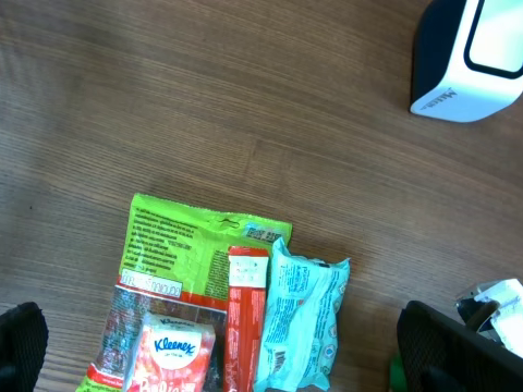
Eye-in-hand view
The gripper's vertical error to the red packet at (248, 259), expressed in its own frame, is 101 millimetres down.
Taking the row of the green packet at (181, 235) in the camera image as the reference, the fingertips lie below it.
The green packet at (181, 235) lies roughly 194 millimetres from the fingertips.
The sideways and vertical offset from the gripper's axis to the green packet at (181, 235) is 34 millimetres to the left and 82 millimetres down.
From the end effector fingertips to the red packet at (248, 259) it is 196 millimetres.
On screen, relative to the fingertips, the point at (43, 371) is lower.
